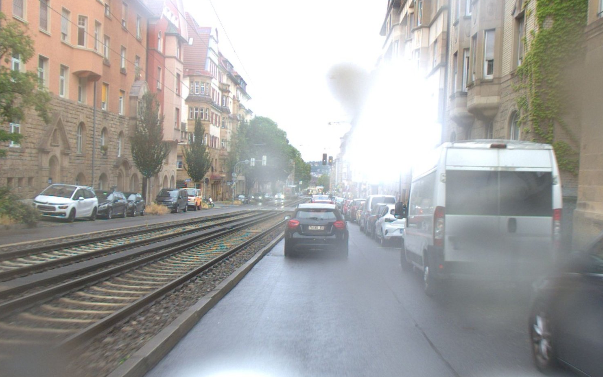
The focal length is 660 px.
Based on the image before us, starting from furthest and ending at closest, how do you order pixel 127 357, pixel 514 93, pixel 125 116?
pixel 125 116, pixel 514 93, pixel 127 357

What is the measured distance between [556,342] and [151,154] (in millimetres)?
44758

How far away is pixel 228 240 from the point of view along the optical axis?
2657 cm

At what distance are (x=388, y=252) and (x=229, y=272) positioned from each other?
9.26m

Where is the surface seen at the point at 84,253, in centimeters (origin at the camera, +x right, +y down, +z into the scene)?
(-594, 168, 1816)

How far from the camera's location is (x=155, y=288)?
1178cm

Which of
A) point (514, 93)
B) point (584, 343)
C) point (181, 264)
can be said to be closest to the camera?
point (584, 343)

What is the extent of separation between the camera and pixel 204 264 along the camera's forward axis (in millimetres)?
16672

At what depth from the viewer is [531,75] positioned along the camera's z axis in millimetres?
21633

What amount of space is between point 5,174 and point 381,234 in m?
20.9

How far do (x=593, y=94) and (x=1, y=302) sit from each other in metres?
14.3

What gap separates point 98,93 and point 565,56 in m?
35.0

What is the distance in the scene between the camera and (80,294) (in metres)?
10.3

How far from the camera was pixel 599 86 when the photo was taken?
1629 cm

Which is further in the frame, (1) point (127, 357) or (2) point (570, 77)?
(2) point (570, 77)

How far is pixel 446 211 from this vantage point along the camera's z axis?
33.8 ft

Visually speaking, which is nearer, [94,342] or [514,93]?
[94,342]

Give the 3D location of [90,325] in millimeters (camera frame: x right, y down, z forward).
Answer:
(-2595, 1601, 8127)

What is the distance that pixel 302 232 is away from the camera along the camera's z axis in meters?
17.2

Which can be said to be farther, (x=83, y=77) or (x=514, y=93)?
(x=83, y=77)

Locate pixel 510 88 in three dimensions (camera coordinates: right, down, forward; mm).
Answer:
(7751, -3517, 24285)

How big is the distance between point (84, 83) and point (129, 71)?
9583 millimetres

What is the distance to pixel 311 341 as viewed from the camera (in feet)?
23.4
